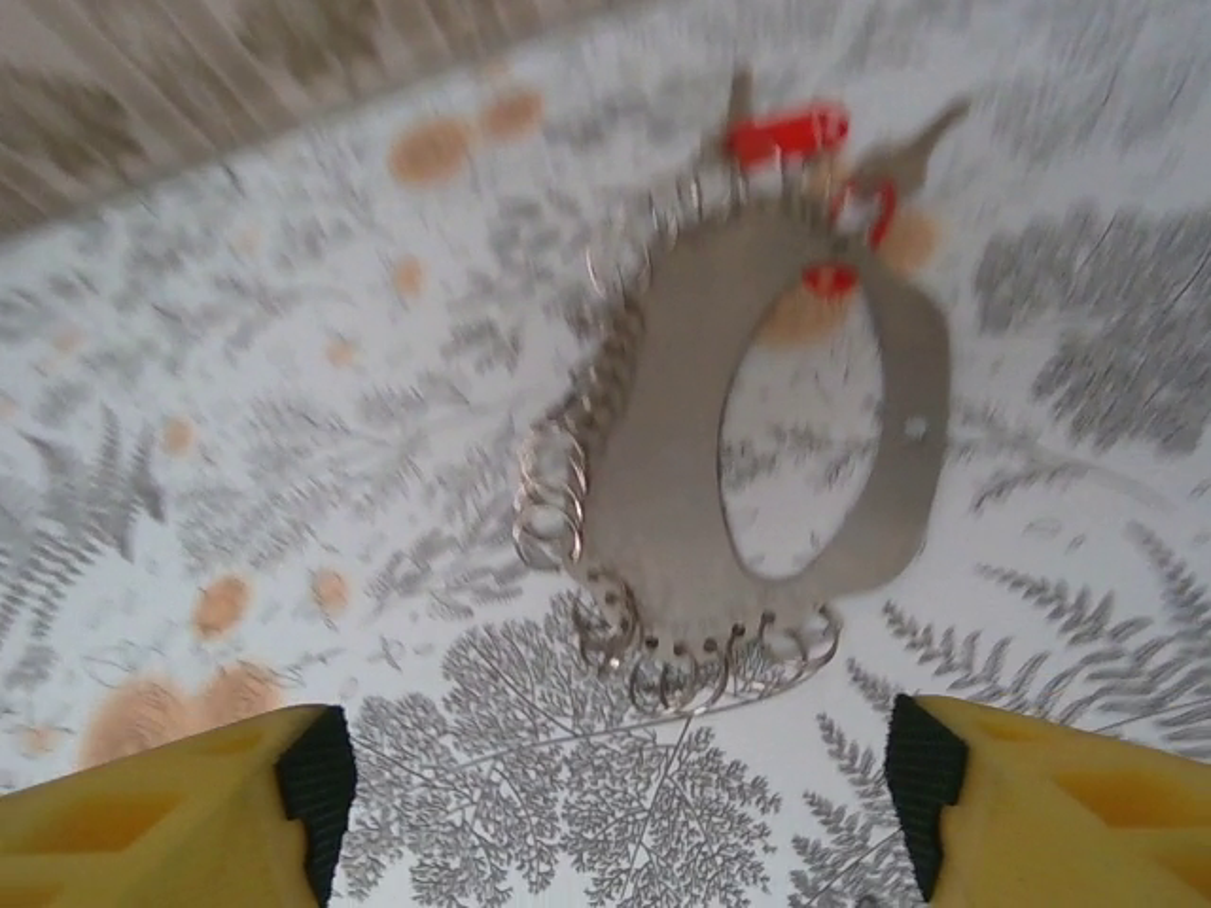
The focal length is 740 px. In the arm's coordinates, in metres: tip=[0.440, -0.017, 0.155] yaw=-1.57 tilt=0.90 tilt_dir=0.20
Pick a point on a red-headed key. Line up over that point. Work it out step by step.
Red-headed key: pixel (786, 133)
Spot straight below the gripper: (733, 768)
Gap right in the picture ≈ 0.042 m
Gap up in the picture ≈ 0.228 m
Picture right, in the arm's axes = (cos(yaw), sin(yaw)) = (cos(-1.57), sin(-1.57)) = (0.001, -1.000)
Picture up, in the arm's axes = (-sin(yaw), cos(yaw)) = (1.000, 0.001)
Move = gap right × picture right + gap up × picture up = 0.042 × (0.001, -1.000) + 0.228 × (1.000, 0.001) = (0.228, -0.042) m
Target = tip + move = (0.440, -0.017) + (0.228, -0.042) = (0.668, -0.059) m
Distance to move = √(0.228² + (-0.042)²) = 0.232 m
Already lined up (within 0.02 m)? 0.232 ≥ 0.02, so no
